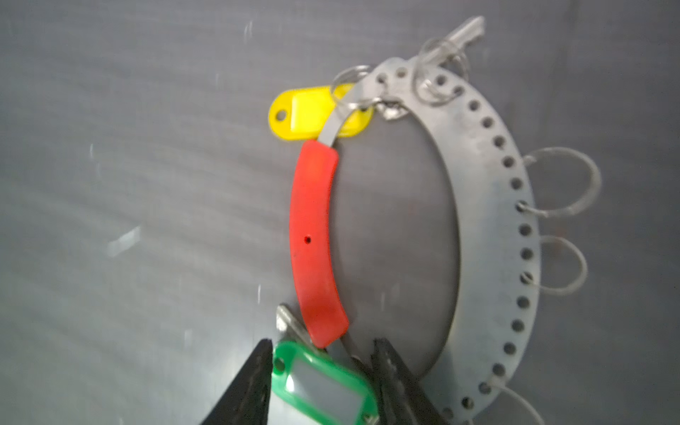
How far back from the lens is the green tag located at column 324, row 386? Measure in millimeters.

Around 100 millimeters.

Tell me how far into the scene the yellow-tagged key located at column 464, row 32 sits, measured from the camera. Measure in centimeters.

Around 10.2 centimeters.

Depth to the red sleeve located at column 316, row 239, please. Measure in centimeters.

Around 10.1 centimeters.

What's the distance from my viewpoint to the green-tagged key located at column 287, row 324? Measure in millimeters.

Around 107 millimeters.

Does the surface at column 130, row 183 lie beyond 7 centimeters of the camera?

Yes.

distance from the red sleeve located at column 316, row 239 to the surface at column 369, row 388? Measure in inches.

Around 2.3 inches.

